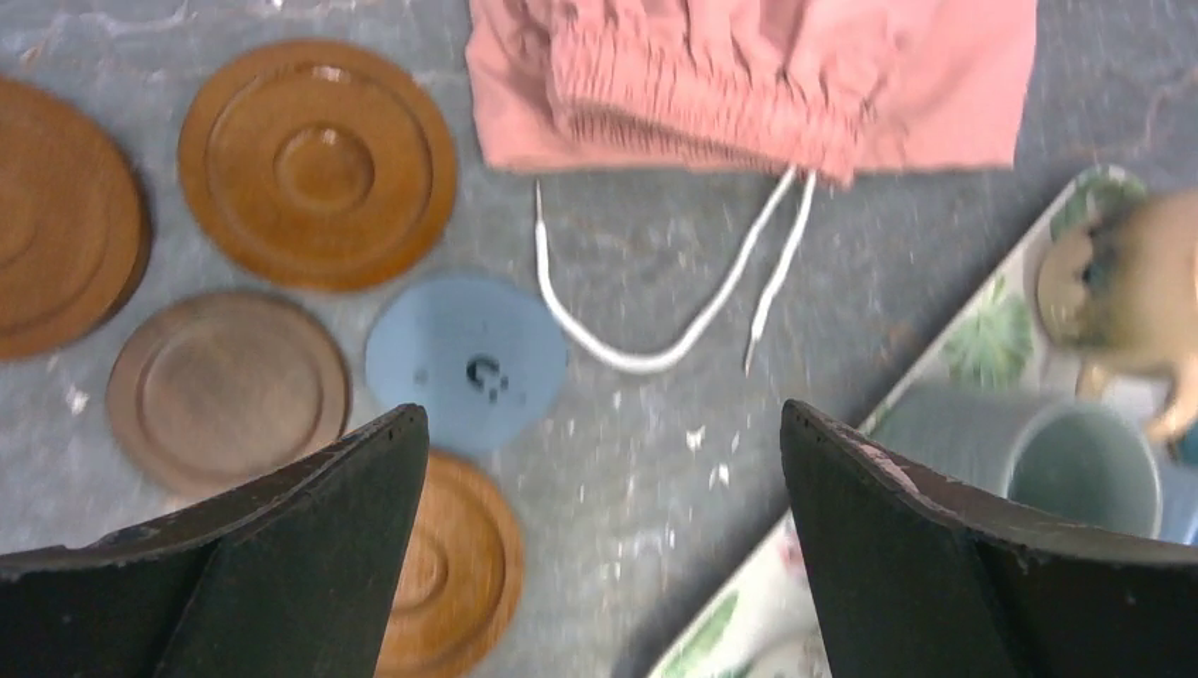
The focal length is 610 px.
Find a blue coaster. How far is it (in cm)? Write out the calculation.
Location: (468, 356)
Endpoints: (396, 300), (539, 417)
Size in the image = √((539 − 396)² + (417 − 300)²) = 185 px
Actual size ≈ 8.4 cm
Depth = focal length × actual size / size in the image = 610 × 8.4 / 185 = 27.7 cm
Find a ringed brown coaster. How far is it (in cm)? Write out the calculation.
Location: (318, 163)
Endpoints: (317, 40), (317, 288)
Size in the image = 288 − 40 = 248 px
Actual size ≈ 10.6 cm
Depth = focal length × actual size / size in the image = 610 × 10.6 / 248 = 26.1 cm
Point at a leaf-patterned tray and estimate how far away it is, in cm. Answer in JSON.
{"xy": [992, 353], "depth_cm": 36.3}
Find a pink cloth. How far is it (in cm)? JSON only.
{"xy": [838, 88], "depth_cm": 27.9}
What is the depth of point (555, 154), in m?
0.28
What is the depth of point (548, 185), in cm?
29.4
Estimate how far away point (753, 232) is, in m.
0.32
